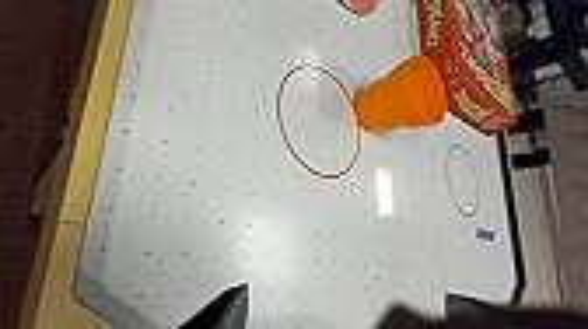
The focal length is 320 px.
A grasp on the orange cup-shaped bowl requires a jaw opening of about 5.9 cm.
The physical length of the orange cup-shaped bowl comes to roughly 9.8 cm.
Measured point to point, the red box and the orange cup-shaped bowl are 27.7 cm apart.
